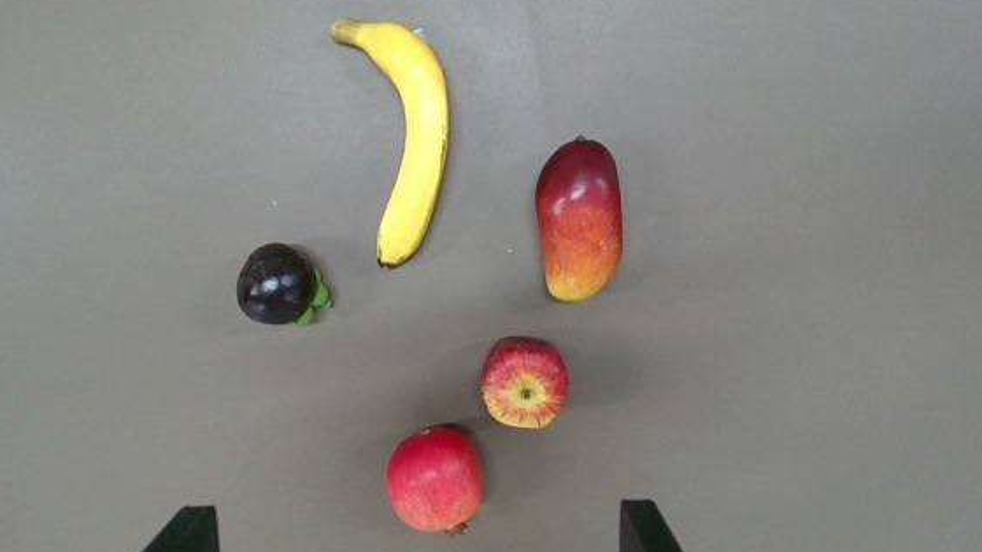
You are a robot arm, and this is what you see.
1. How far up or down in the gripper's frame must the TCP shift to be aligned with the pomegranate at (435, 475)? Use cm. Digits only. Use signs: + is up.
-13.0
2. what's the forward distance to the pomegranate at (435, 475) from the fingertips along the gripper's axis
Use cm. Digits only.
33.9
